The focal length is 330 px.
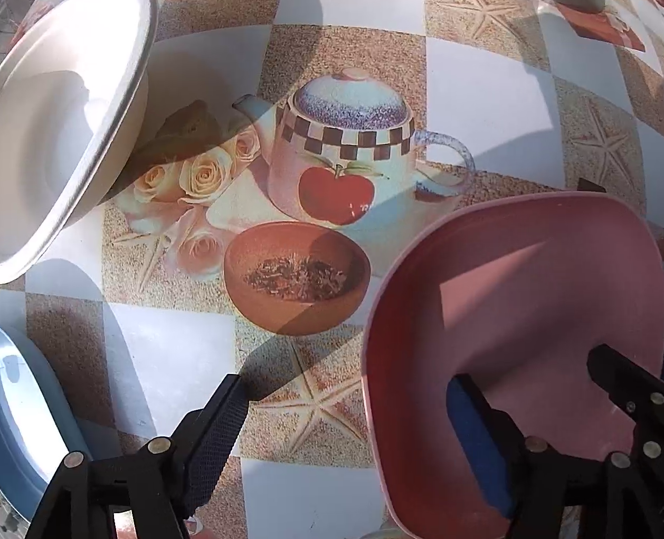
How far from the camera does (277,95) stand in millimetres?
118

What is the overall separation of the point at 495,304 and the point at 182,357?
0.12 meters

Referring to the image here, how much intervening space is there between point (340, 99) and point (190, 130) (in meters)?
0.06

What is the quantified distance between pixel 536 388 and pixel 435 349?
0.162 ft

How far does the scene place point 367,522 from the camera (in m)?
0.12

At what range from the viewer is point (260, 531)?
0.12 m

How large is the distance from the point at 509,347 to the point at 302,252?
87mm

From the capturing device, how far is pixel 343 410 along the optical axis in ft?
0.40

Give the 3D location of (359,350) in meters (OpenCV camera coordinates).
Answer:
(0.010, 0.031, 0.122)

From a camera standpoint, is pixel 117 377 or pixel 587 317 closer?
pixel 587 317

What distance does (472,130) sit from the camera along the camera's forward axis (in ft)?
0.39

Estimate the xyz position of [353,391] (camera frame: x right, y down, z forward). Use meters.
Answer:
(0.008, 0.048, 0.122)

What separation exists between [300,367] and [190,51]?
0.499 ft

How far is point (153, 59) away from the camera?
0.12m

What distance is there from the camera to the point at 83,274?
12.1 centimetres

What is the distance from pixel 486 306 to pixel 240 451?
0.391 feet

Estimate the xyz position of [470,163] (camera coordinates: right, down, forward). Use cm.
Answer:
(5.5, -4.4, 11.8)

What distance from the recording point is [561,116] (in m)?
0.12

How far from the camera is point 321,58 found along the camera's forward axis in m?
0.12
